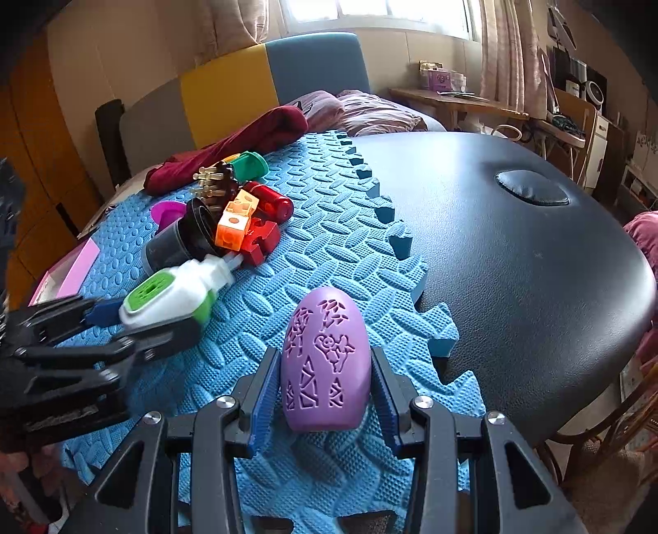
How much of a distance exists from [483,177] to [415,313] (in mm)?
299

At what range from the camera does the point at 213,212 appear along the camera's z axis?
22.5 centimetres

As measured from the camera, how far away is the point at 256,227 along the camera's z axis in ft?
0.64

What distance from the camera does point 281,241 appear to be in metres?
0.21

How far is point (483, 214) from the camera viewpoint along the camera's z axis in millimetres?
234

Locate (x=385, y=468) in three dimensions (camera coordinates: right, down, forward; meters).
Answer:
(0.028, 0.082, 0.090)

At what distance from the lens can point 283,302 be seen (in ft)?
0.54

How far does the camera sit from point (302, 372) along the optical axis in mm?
100

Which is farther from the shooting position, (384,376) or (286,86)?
(286,86)

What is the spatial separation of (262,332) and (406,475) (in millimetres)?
114

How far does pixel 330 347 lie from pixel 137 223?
0.39 meters

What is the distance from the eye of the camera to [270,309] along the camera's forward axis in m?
0.16

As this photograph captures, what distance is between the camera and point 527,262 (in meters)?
0.18

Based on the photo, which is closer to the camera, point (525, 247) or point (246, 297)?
point (246, 297)

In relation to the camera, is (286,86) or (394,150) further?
(286,86)

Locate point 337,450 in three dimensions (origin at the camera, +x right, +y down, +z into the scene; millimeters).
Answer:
(7, 76, 100)

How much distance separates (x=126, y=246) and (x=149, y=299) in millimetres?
244
